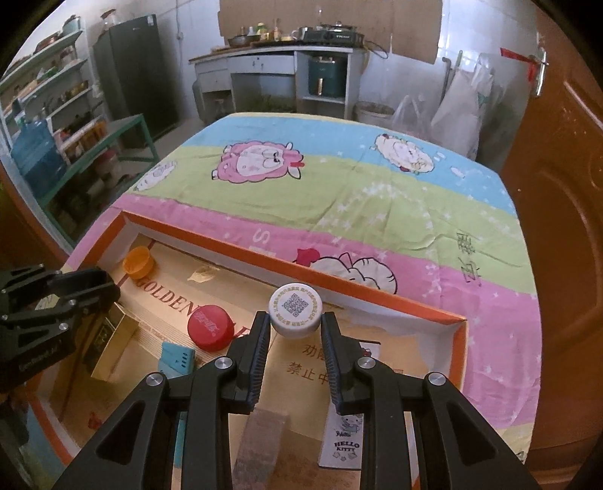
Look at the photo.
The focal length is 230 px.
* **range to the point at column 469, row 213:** 8.3 in
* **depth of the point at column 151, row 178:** 10.7 in
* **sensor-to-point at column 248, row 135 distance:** 12.7 in
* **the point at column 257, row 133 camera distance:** 12.8 in
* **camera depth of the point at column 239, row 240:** 7.6 in
